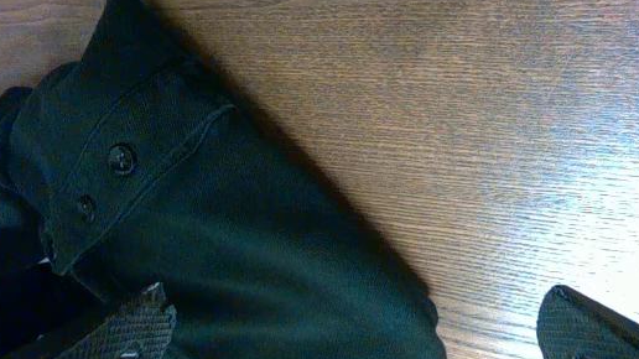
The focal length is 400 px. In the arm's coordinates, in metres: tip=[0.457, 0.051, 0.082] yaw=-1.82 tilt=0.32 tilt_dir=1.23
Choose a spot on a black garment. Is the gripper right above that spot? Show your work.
Black garment: pixel (128, 182)
Going straight down, the gripper lands at: (421, 162)
Error right in the picture ≈ -0.120 m
Error up in the picture ≈ -0.009 m
Picture right, in the arm's axes = (cos(yaw), sin(yaw)) = (cos(-1.82), sin(-1.82)) = (-0.247, -0.969)
Picture up, in the arm's axes = (-sin(yaw), cos(yaw)) = (0.969, -0.247)
Move = error right · picture right + error up · picture up = -0.120 · (-0.247, -0.969) + (-0.009) · (0.969, -0.247) = (0.021, 0.119) m
Goal = tip + move = (0.457, 0.051) + (0.021, 0.119) = (0.478, 0.170) m
Distance to move = √(0.021² + 0.119²) = 0.121 m
Lined up (within 0.02 m)? 0.121 ≥ 0.02, so no
